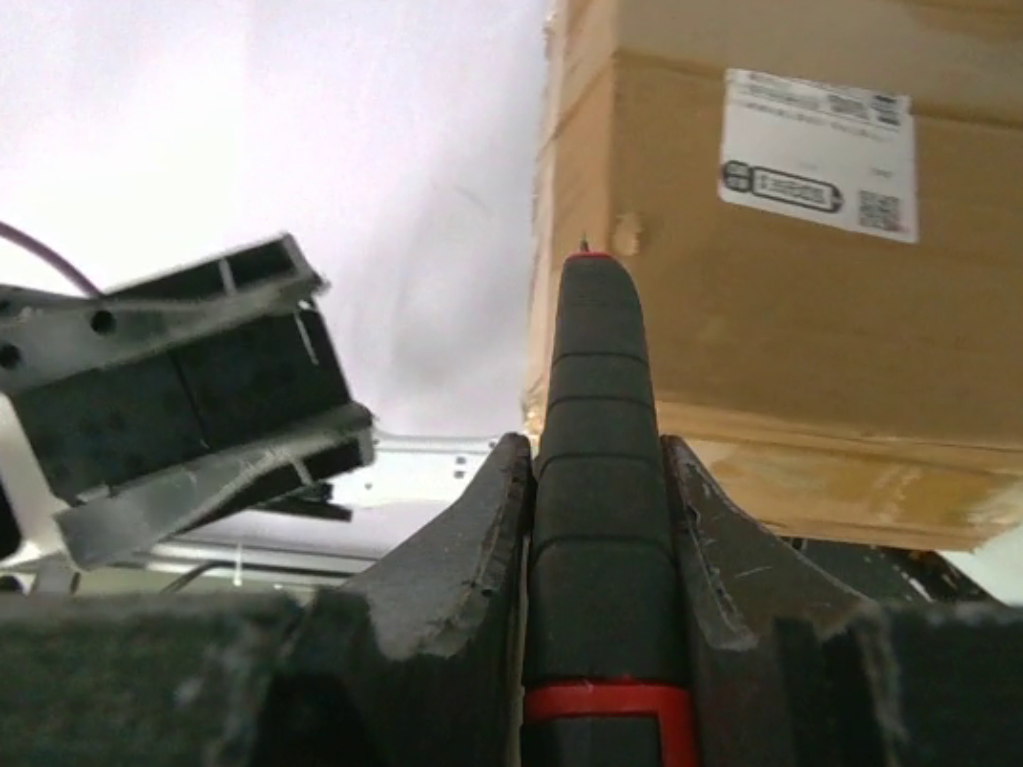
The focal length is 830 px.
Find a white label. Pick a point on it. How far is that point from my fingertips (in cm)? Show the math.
Where the fingertips would meet: at (596, 455), depth ≈ 14.9 cm
White label: at (815, 136), depth ≈ 30.9 cm
Forward = object depth − fingertip depth = 30.9 − 14.9 = 16.0 cm
Right of the fingertips ≈ 8.2 cm
Down from the fingertips ≈ -10.1 cm
Total distance = √(forward² + right² + down²) = √(16.0² + 8.2² + (-10.1)²) = 20.6 cm
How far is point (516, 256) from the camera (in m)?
0.844
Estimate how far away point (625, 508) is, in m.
0.112
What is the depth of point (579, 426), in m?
0.125
